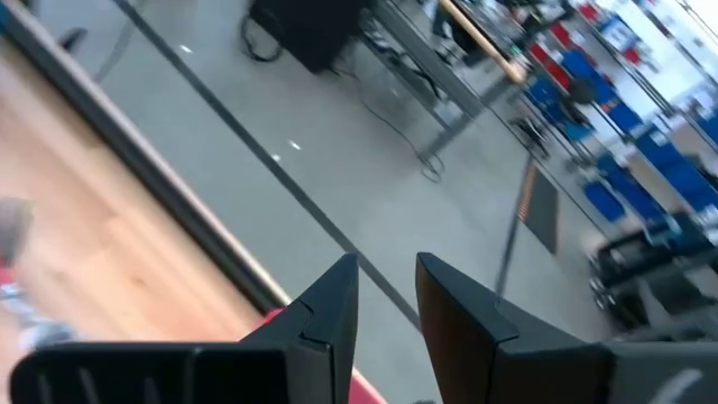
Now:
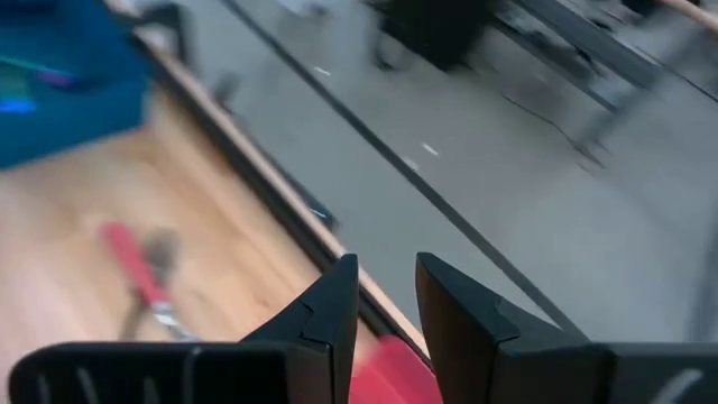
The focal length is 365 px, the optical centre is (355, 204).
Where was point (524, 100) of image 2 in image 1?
[380, 110]
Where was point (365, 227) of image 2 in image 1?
[226, 218]
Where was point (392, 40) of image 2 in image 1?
[260, 29]
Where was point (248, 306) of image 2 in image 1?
[120, 286]
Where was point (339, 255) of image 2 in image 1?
[223, 234]
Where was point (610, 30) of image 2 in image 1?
[447, 62]
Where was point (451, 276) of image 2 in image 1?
on the gripper
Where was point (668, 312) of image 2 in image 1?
hidden
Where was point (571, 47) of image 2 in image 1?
[419, 70]
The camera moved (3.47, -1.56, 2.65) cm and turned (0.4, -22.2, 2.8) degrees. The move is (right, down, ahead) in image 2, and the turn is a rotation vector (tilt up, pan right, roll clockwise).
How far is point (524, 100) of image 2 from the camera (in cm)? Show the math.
Same point in image 1: (380, 110)
Lens distortion: small
Corrected for the turn = (380, 110) rotated by (-0.4, 22.2, -2.8) degrees = (528, 98)
Disparity in x = 528 − 524 = 4 px, too small to triangulate
Depth ≈ 237.9 cm
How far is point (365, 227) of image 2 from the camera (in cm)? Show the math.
Same point in image 1: (226, 218)
Lens distortion: small
Corrected for the turn = (226, 218) rotated by (-0.4, 22.2, -2.8) degrees = (373, 222)
Disparity in x = 373 − 365 = 8 px, too small to triangulate
Depth ≈ 145.8 cm
